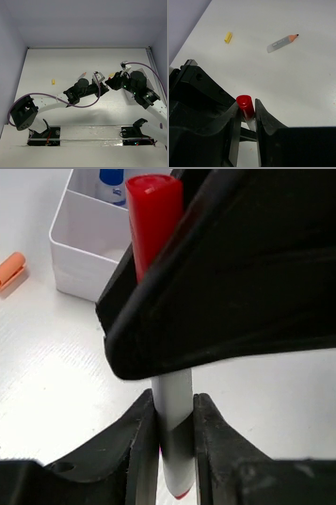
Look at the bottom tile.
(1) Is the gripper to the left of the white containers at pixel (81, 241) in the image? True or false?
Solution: false
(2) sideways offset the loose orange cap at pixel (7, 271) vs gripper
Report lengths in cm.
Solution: 17.4 left
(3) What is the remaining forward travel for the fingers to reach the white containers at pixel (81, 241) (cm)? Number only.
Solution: 25.0
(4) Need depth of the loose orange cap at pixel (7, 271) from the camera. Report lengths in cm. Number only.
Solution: 35.8
